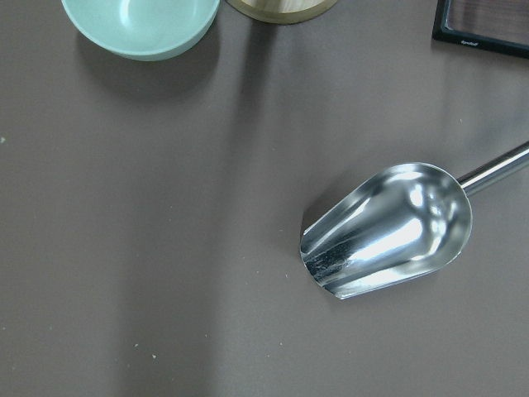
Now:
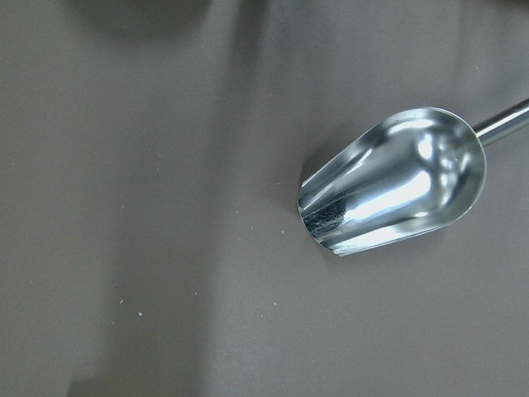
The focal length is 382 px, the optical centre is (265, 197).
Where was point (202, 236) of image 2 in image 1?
[211, 281]
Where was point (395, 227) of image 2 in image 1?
[392, 270]
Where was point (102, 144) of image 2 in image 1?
[118, 197]
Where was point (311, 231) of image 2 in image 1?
[313, 274]
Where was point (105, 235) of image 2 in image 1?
[120, 282]
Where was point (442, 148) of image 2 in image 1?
[432, 197]
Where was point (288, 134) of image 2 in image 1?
[289, 184]
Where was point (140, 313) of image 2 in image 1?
[153, 356]
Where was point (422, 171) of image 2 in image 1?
[414, 218]
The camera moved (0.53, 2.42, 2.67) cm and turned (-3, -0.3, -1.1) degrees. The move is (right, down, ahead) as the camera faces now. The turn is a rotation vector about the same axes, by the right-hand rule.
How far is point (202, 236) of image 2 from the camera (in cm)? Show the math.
Same point in image 1: (211, 281)
Lens distortion: small
Corrected for the turn = (211, 281) rotated by (3, 0.3, 1.1) degrees = (212, 259)
Parallax in y = 259 - 236 = 23 px
Pixels from centre = 259 - 197 = 62 px
Depth = (focal length × move down - pixels from centre × move ahead) / parallax = (382 × 2.42 - 62 × 2.67) / 23 = (924.44 - 165.54) / 23 = 758.9 / 23 = 33.0 cm
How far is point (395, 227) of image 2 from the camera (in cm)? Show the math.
Same point in image 1: (392, 270)
Lens distortion: small
Corrected for the turn = (392, 270) rotated by (3, 0.3, 1.1) degrees = (392, 252)
Parallax in y = 252 - 227 = 25 px
Pixels from centre = 252 - 197 = 55 px
Depth = (focal length × move down - pixels from centre × move ahead) / parallax = (382 × 2.42 - 55 × 2.67) / 25 = (924.44 - 146.85) / 25 = 777.59 / 25 = 31.1 cm
